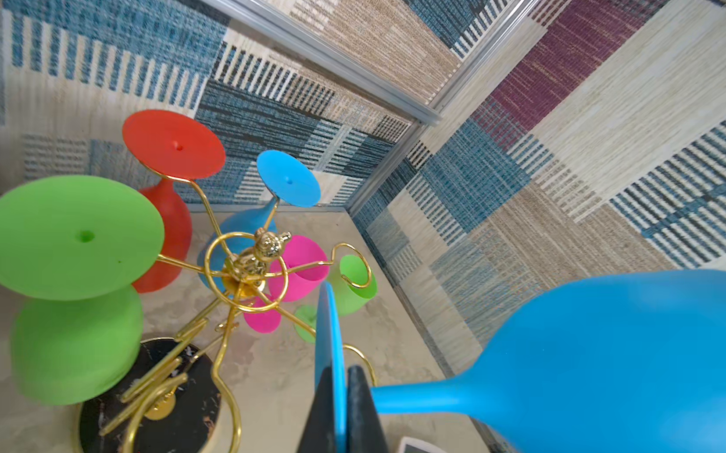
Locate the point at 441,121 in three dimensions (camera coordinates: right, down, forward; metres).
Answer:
(0.212, -0.275, 0.821)

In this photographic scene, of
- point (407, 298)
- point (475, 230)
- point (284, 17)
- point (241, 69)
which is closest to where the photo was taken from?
point (284, 17)

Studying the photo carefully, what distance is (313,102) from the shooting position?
0.597 meters

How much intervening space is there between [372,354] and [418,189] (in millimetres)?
448

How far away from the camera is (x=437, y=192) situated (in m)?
0.840

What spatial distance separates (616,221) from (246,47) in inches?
29.11

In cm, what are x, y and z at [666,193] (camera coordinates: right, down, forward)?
(54.3, -5.6, 56.4)

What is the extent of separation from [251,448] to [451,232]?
629 mm

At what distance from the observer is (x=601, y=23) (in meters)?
0.607

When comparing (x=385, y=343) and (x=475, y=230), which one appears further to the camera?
(x=475, y=230)

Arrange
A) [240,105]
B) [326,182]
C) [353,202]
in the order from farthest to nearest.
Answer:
[353,202], [326,182], [240,105]

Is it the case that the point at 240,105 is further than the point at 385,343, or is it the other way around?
the point at 385,343

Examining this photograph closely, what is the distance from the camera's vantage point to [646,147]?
577mm

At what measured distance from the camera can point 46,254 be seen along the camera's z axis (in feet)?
0.447

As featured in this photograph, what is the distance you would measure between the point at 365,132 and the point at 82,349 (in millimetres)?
681

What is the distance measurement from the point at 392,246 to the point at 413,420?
1.456ft

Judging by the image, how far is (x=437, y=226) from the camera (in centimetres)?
84.2

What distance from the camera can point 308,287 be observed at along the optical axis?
0.451 metres

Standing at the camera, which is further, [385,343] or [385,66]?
[385,343]

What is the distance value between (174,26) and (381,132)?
524 mm

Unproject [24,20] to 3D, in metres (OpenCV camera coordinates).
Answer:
(-0.370, -0.211, 0.290)

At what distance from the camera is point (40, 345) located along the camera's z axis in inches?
7.16

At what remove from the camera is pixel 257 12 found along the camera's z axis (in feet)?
1.189
